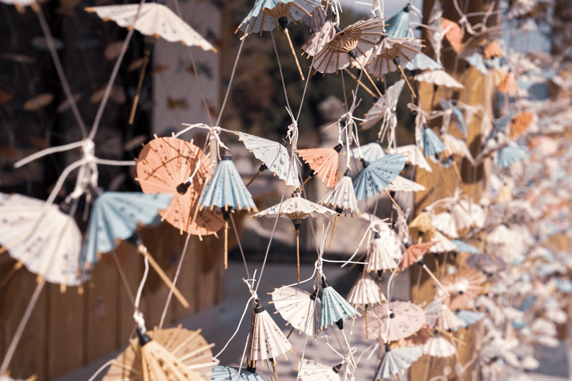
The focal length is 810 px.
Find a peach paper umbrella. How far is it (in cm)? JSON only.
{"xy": [180, 183], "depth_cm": 71.8}
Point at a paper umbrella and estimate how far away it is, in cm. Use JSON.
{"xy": [226, 195], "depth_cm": 67.4}
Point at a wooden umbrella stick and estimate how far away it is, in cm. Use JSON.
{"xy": [139, 85], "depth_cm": 74.8}
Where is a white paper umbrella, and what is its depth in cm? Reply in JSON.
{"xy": [265, 337], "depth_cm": 73.3}
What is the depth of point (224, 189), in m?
0.678
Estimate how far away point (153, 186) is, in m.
0.711
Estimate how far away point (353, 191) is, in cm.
80.5
